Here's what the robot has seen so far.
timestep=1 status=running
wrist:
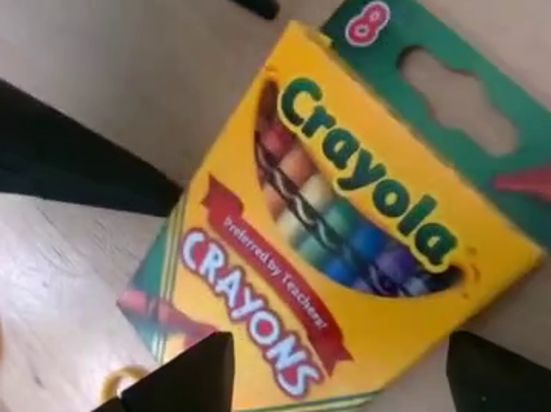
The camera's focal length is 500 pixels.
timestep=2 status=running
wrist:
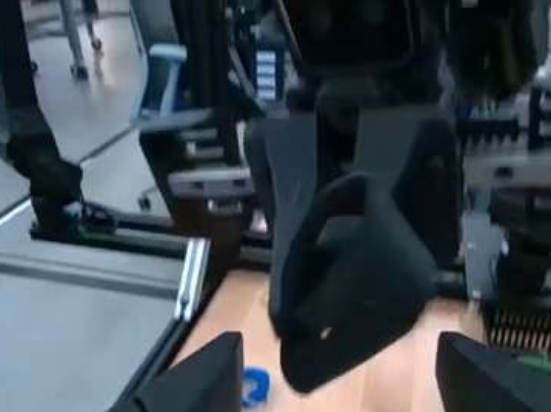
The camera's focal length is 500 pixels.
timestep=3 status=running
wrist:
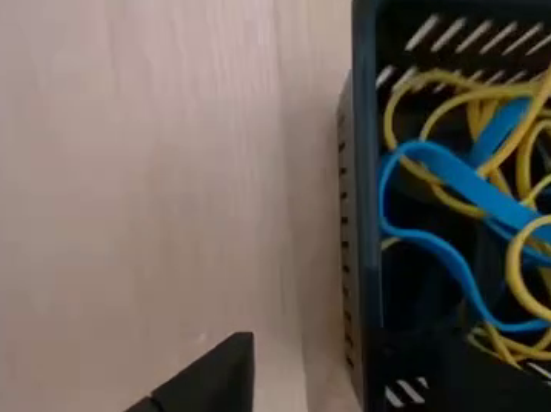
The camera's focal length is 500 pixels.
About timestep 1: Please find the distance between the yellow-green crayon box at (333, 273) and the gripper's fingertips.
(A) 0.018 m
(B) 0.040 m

A

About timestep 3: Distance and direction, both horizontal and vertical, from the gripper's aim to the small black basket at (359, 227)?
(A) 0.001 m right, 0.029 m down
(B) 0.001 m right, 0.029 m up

B

